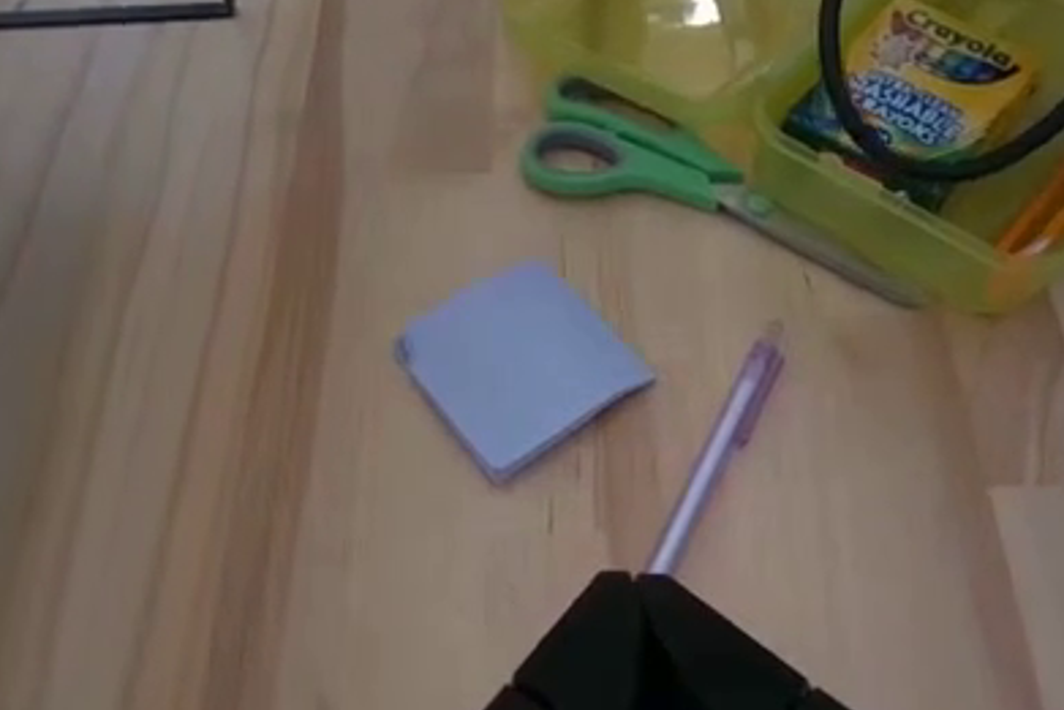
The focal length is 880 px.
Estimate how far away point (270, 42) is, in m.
0.44
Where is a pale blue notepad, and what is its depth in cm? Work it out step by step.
Pixel: (518, 363)
Edge pixels: (441, 413), (592, 311)
Apparent size = sqrt((592 - 441)^2 + (413 - 311)^2) = 182 px
Real size ≈ 7.4 cm
Distance = focal length * real size / apparent size = 880 * 7.4 / 182 = 35.8 cm
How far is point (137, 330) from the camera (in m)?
0.36
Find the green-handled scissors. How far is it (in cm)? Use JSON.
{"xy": [657, 161], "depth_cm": 38.8}
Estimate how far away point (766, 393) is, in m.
0.34
